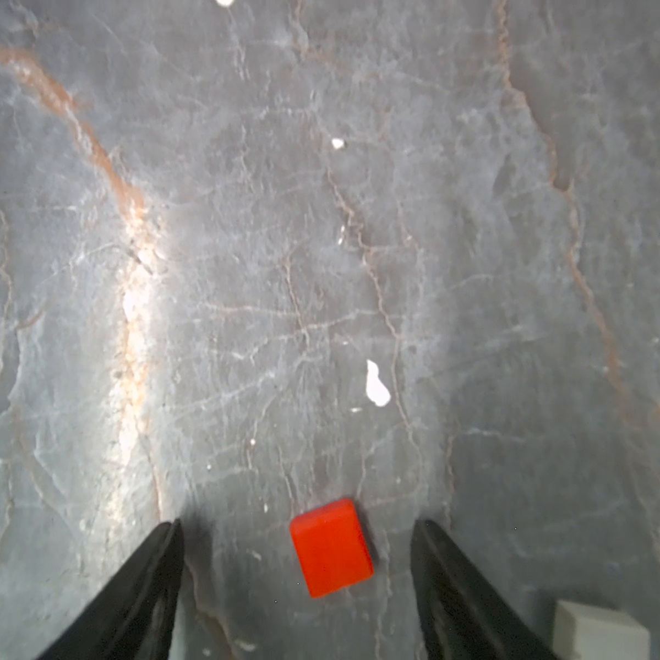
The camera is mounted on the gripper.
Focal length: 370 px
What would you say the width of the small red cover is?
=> 0.018 m
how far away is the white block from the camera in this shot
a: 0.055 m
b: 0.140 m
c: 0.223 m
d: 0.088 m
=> d
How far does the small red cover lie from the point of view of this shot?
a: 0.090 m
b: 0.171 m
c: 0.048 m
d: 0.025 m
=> a
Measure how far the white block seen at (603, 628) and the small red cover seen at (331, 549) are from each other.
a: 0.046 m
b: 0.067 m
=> b
